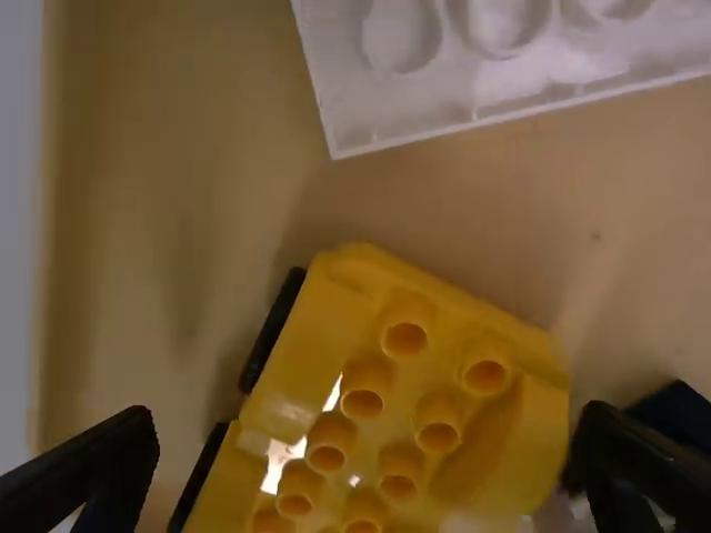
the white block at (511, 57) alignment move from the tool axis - Right: 2.3 centimeters / up: 7.3 centimeters
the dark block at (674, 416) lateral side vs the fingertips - Right
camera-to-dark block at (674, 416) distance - 10.2 centimeters
